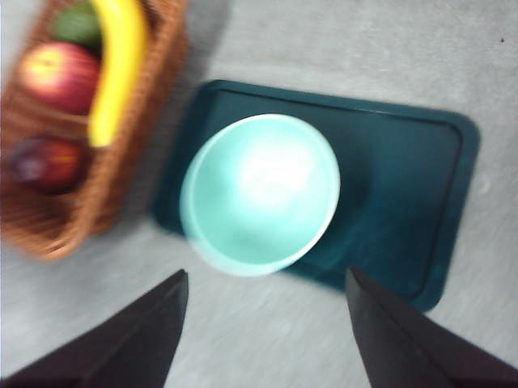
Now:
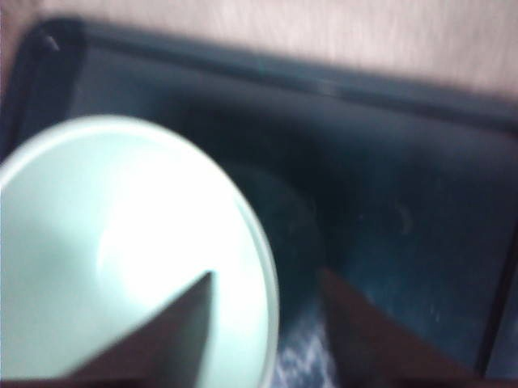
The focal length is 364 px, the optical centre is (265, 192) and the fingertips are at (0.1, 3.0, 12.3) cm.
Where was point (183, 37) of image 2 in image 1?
[285, 89]
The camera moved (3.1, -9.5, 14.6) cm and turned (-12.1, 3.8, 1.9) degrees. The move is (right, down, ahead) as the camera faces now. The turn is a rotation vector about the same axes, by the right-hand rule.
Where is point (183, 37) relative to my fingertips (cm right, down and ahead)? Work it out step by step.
In image 1: (285, 89)
Lens distortion: small
With the camera's turn undone = (285, 89) rotated by (12.1, -3.8, -1.9) degrees = (256, -1)
Shift in x = 256 - 183 = 73 px
Pixels from centre = 256 - 265 = -9 px
Depth = (focal length · move right - pixels from centre · move ahead) / shift = (364 · 3.1 - (-9) · 14.6) / 73 = (1128.4 - (-131.4)) / 73 = 1259.8 / 73 = 17.3 cm
Right of the camera = (x - centre x) · depth / focal length = (183 - 265) · 17.3 / 364 = -3.9 cm
Down from the camera = (y - centre y) · depth / focal length = (37 - 192) · 17.3 / 364 = -7.4 cm
From the fingertips = (right, down, depth) - fingertips = (-3.9, -7.4, 17.3) - (0.1, 3.0, 12.3) = (-4.0, -10.4, 5.0) cm
Between the fingers? no
